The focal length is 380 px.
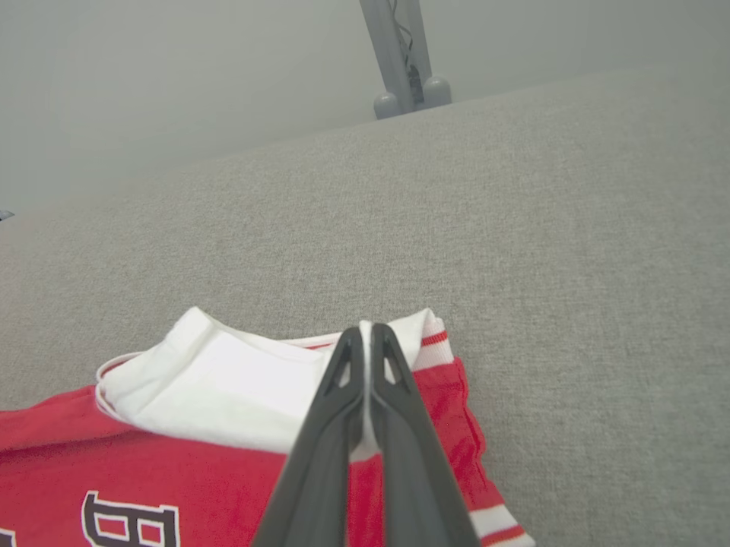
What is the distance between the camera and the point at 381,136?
30.5 cm

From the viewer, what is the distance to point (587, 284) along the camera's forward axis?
17.3cm

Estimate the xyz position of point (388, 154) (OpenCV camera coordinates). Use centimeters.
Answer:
(1.8, -9.0, 28.4)

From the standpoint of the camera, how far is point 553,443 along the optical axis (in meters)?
0.139

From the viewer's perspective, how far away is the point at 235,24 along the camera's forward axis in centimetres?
51.6

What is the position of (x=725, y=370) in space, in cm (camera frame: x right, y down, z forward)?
(13.5, 3.6, 13.8)

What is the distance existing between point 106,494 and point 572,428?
0.214m

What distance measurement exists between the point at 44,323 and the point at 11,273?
140mm

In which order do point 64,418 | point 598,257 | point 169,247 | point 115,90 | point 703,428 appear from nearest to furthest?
point 703,428 → point 598,257 → point 64,418 → point 169,247 → point 115,90

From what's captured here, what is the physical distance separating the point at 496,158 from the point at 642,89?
0.116 metres

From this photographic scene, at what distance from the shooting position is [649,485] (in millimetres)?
124

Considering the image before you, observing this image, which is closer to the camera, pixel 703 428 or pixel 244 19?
pixel 703 428

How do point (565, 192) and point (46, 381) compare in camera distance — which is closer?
point (565, 192)

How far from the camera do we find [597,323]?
0.160 m

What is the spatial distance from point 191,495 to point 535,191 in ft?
0.772

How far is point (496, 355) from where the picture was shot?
164 millimetres

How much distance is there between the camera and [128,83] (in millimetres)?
600
